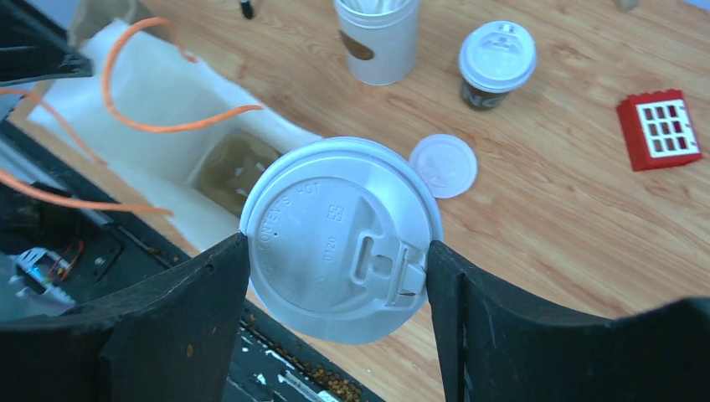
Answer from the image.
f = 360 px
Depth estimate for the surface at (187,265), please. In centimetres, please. 10.7 cm
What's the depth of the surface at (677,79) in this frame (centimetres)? 50.0 cm
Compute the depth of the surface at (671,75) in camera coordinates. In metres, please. 0.502 m
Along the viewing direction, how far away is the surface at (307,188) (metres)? 0.145 m
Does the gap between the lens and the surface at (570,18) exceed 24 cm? Yes
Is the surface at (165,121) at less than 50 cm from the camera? Yes
